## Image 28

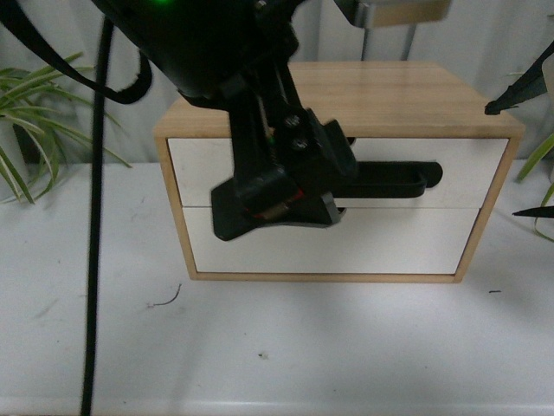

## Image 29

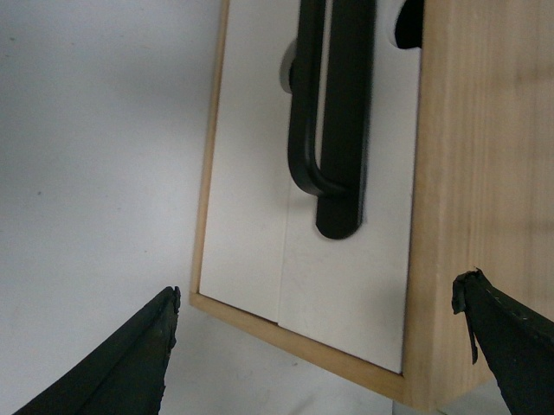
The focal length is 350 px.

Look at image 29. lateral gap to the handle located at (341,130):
Right 2.3 centimetres
